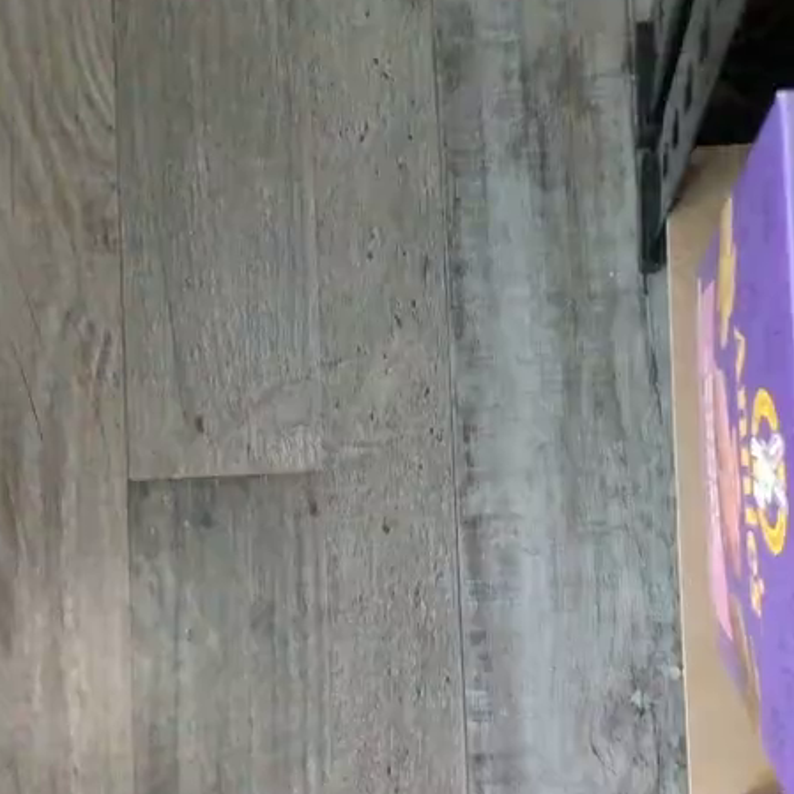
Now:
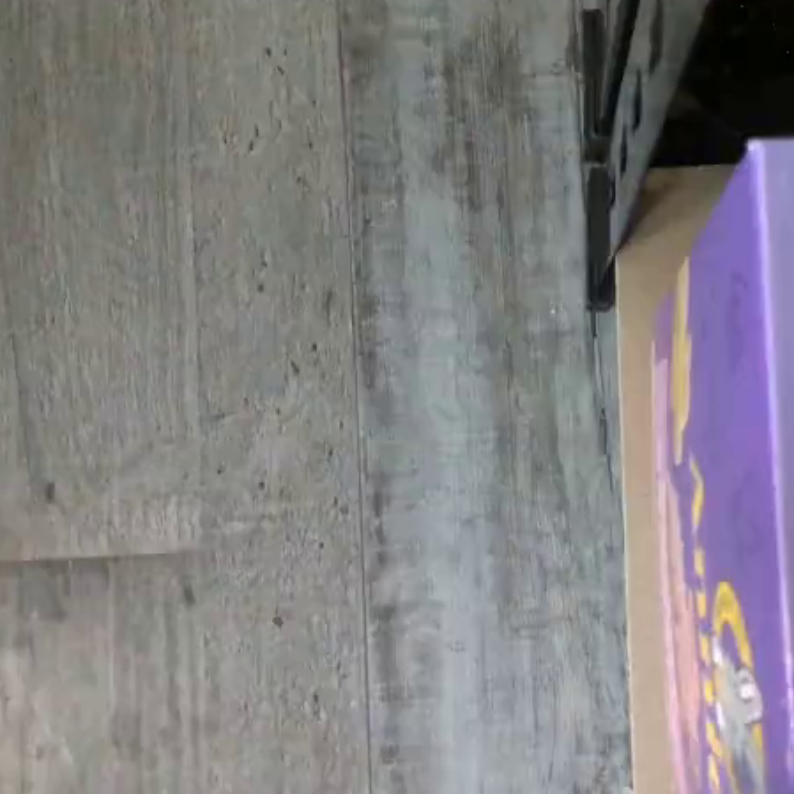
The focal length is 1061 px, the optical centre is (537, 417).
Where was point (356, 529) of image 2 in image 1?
[449, 454]
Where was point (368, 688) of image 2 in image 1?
[460, 584]
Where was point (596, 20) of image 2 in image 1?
[648, 29]
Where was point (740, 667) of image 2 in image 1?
[770, 437]
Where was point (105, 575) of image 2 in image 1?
[245, 491]
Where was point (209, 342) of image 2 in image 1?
[328, 299]
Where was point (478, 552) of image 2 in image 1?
[550, 473]
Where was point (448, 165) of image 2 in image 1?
[523, 153]
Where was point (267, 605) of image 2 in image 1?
[377, 515]
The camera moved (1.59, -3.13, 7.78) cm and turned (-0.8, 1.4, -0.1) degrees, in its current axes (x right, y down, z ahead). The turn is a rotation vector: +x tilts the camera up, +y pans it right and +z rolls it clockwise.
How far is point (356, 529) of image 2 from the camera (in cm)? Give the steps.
Match in image 1: (449, 454)
Lens distortion: small
With the camera's turn undone = (449, 454) rotated by (0.8, -1.4, 0.1) degrees = (423, 439)
Parallax in y = 439 - 529 = -90 px
Pixels from centre = 439 - 417 = 22 px
Depth = (focal length * move down - pixels from centre * move ahead) / parallax = (1061 * (-3.13) - 22 * 7.78) / (-90) = (-3320.93 - 171.16) / (-90) = -3492.09 / (-90) = 38.8 cm
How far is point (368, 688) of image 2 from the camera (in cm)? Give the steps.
Match in image 1: (460, 584)
Lens distortion: small
With the camera's turn undone = (460, 584) rotated by (0.8, -1.4, 0.1) degrees = (434, 569)
Parallax in y = 569 - 688 = -119 px
Pixels from centre = 569 - 417 = 152 px
Depth = (focal length * move down - pixels from centre * move ahead) / parallax = (1061 * (-3.13) - 152 * 7.78) / (-119) = (-3320.93 - 1182.56) / (-119) = -4503.49 / (-119) = 37.8 cm
